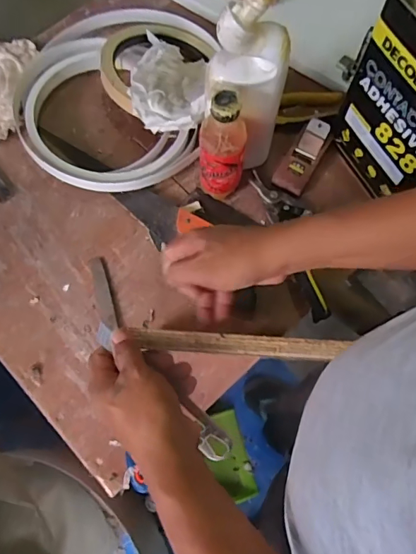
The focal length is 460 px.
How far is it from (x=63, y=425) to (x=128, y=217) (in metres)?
0.284

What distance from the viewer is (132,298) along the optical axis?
2.008ft

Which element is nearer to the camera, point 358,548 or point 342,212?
point 358,548

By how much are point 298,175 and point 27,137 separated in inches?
14.89

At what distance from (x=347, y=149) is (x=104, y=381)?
0.465 metres

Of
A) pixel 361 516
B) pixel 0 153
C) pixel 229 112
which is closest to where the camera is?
pixel 361 516

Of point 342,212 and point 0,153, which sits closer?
point 342,212

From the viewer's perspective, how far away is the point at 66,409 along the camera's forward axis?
1.848 ft

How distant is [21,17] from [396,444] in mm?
1799

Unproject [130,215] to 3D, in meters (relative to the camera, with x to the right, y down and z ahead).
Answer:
(-0.108, -0.085, 0.644)

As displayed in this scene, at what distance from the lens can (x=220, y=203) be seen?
65.3 cm

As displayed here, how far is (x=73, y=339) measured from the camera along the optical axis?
0.589 metres

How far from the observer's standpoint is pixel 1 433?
1.274m

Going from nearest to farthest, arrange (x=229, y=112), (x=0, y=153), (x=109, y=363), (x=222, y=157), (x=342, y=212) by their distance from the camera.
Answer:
(x=342, y=212) < (x=109, y=363) < (x=229, y=112) < (x=222, y=157) < (x=0, y=153)

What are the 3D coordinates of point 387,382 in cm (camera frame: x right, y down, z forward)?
(10.8, 6.3, 27.5)

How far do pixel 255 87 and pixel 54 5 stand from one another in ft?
4.479

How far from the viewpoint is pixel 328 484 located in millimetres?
283

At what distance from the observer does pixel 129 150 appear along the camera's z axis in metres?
0.679

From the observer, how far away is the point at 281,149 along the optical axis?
0.683 meters

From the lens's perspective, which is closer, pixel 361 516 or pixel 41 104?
pixel 361 516

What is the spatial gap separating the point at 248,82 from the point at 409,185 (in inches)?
9.26

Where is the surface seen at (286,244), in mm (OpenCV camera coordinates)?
(66, -27, 390)

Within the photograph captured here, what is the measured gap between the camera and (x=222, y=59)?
496mm
